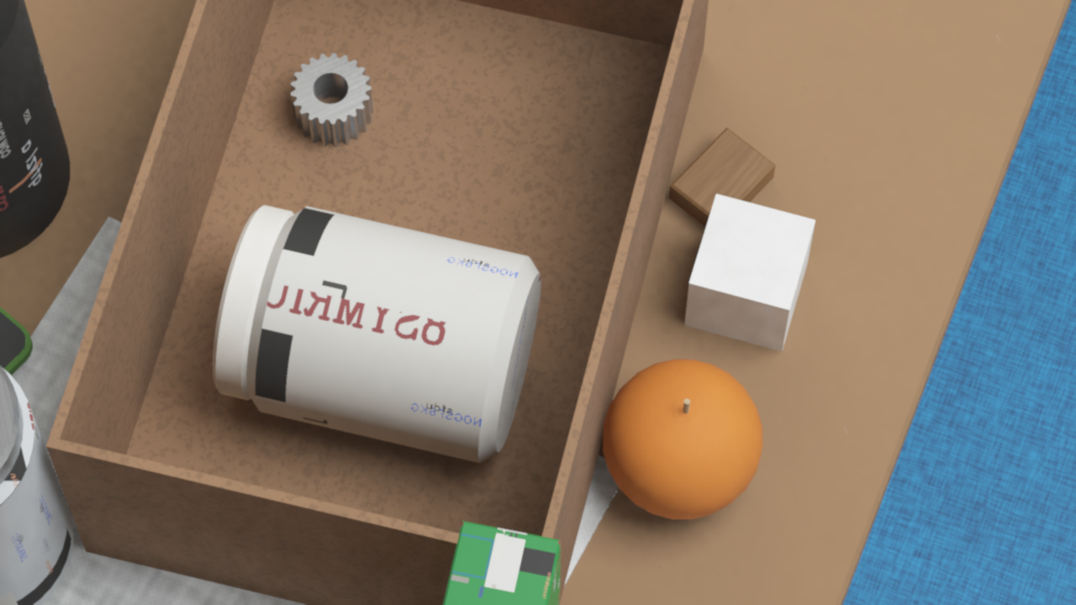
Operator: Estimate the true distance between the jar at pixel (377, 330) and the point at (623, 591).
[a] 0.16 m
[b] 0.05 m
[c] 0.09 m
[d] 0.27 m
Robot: a
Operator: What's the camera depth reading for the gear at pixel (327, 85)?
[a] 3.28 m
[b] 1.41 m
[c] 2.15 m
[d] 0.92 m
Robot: b
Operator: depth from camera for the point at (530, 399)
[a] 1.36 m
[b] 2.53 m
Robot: a
